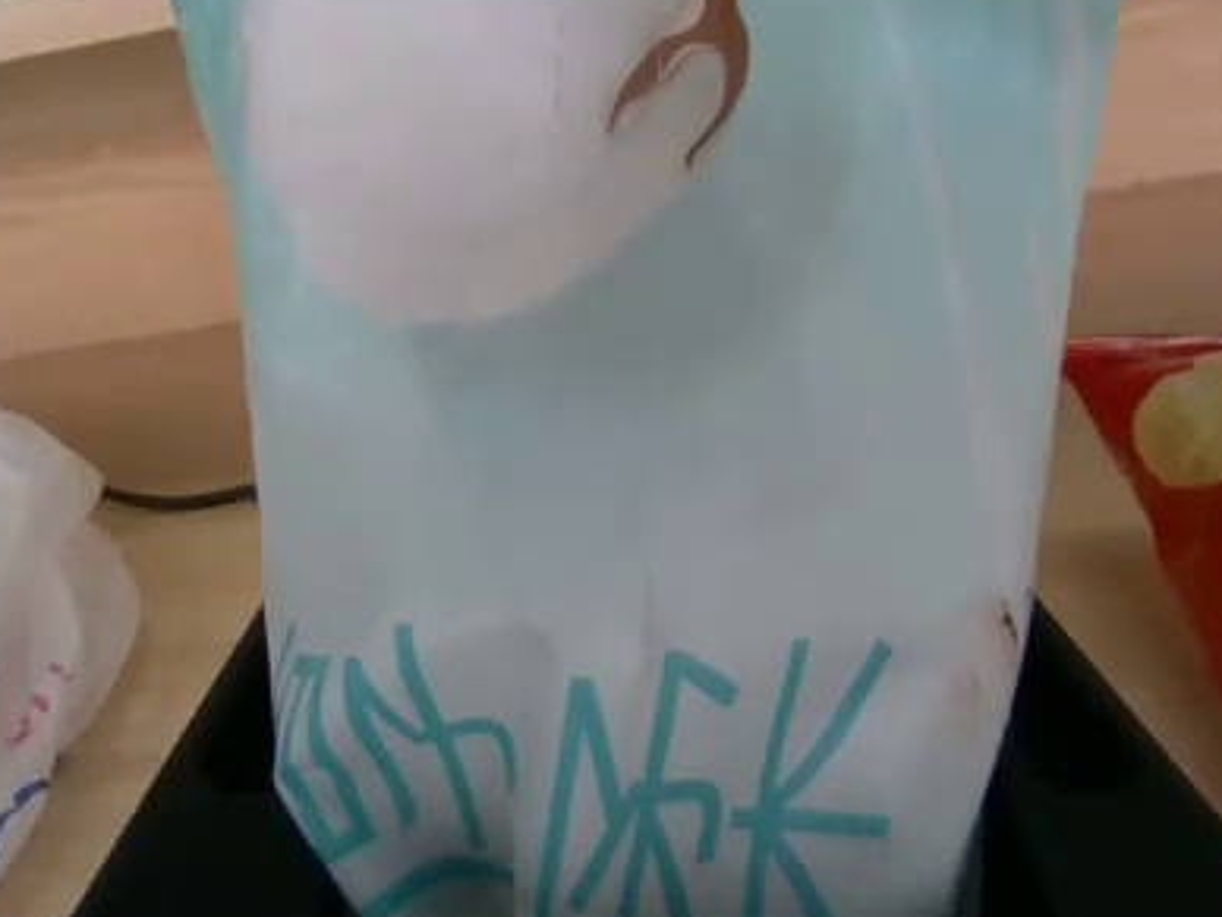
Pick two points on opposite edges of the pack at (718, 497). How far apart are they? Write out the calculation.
Physical span ≈ 5.6 cm
Edge pixels: (262, 497), (1044, 497)
Span in the image = 1044 − 262 = 782 px
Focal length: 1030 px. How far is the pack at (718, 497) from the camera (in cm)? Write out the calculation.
Depth = focal length × physical span / span in the image = 1030 × 5.6 / 782 = 7.4 cm
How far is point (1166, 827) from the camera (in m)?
0.07
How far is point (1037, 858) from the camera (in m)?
0.07
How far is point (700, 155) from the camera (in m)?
0.06
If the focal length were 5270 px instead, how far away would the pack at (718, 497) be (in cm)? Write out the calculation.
Depth = focal length × physical span / span in the image = 5270 × 5.6 / 782 = 37.7 cm
